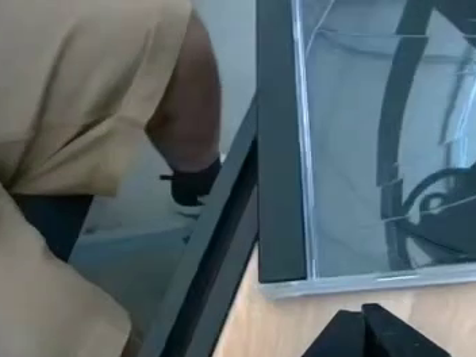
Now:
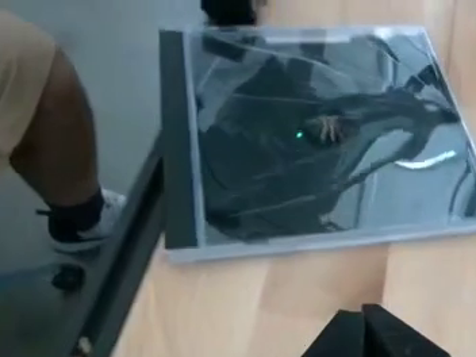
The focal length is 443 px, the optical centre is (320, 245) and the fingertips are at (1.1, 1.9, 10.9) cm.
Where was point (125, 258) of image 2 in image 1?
[210, 270]
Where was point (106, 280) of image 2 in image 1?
[187, 298]
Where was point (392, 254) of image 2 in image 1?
out of view
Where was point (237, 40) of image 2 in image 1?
out of view
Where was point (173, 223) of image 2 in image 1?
[270, 242]
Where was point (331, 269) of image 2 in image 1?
out of view
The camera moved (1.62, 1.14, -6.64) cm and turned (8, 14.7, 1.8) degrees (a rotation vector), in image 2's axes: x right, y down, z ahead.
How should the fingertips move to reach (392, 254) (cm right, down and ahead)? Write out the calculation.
Match in image 1: out of view, so can't triangulate
Depth by eye ≈ 18.7 cm
Right of the camera = (x - centre x) * depth / focal length = (392 - 320) * 18.7 / 443 = 3.0 cm
Down from the camera = (y - centre y) * depth / focal length = (254 - 245) * 18.7 / 443 = 0.4 cm
Offset = (right, down, depth) - fingertips = (3.0, 0.4, 18.7) - (1.1, 1.9, 10.9) = (1.9, -1.5, 7.8) cm
Would closing now pinch that exact spot? no
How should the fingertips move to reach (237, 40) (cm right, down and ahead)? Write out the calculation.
Match in image 1: out of view, so can't triangulate
Depth by eye ≈ 23.5 cm
Right of the camera = (x - centre x) * depth / focal length = (237 - 320) * 23.5 / 443 = -4.4 cm
Down from the camera = (y - centre y) * depth / focal length = (40 - 245) * 23.5 / 443 = -10.9 cm
Offset = (right, down, depth) - fingertips = (-4.4, -10.9, 23.5) - (1.1, 1.9, 10.9) = (-5.5, -12.8, 12.6) cm
Would closing now pinch that exact spot? no
